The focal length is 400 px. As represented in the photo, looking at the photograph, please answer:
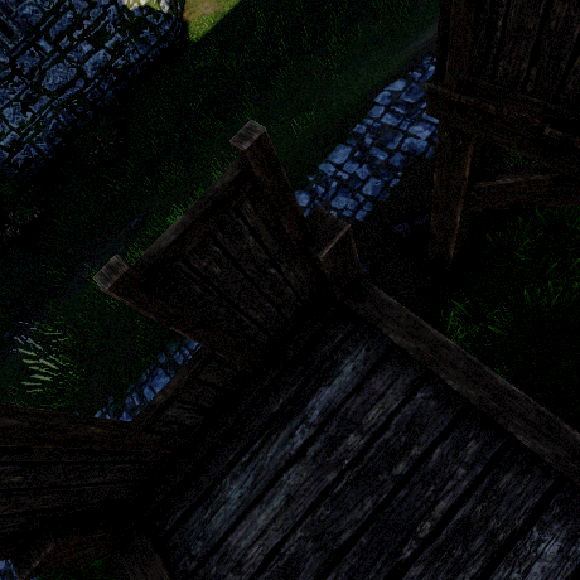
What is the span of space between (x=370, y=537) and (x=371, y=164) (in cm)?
585

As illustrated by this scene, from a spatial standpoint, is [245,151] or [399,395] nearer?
[245,151]

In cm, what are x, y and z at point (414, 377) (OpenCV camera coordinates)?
(105, 73, 358)

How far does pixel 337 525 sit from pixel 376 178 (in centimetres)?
554

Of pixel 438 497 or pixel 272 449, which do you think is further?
pixel 272 449

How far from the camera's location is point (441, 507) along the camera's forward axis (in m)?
3.21

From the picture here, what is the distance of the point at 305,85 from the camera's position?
11312 mm

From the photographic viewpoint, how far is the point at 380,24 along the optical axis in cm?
1127

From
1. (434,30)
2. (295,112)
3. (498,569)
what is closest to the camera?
(498,569)

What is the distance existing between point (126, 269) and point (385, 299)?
2.55m

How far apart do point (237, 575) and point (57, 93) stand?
15.4 metres

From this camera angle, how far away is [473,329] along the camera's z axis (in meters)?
5.25

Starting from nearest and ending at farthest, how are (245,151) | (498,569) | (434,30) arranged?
(245,151)
(498,569)
(434,30)

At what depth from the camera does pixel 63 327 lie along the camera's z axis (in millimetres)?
10159

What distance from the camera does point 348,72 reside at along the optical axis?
10.2 metres

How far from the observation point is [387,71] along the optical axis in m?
8.29

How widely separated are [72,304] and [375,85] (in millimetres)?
9256

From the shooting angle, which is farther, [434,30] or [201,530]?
[434,30]

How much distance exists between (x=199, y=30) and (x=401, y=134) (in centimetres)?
1136

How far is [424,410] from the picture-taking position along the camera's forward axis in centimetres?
347

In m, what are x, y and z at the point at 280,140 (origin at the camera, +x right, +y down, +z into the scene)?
(-0.24, -3.69, 9.72)

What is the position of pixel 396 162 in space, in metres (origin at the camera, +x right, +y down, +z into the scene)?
(1.85, -2.26, 7.10)

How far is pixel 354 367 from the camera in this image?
3732 mm
